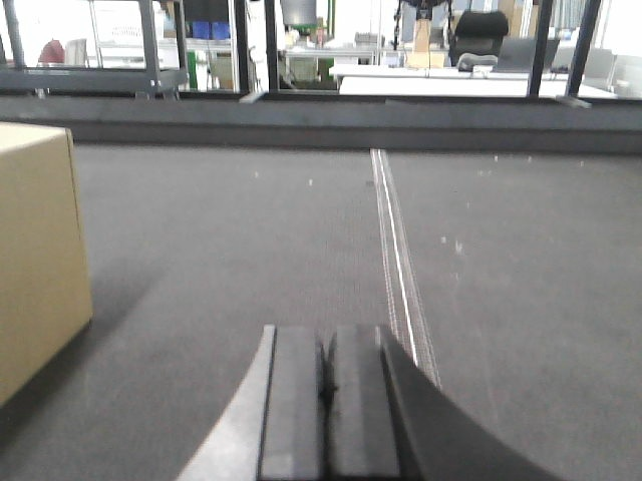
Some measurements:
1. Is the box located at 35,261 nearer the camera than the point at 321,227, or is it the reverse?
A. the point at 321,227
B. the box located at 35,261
B
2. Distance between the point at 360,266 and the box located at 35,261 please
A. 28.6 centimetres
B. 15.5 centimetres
A
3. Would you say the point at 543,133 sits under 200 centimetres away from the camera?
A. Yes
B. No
A
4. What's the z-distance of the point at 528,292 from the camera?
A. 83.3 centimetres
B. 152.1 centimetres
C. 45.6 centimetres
C
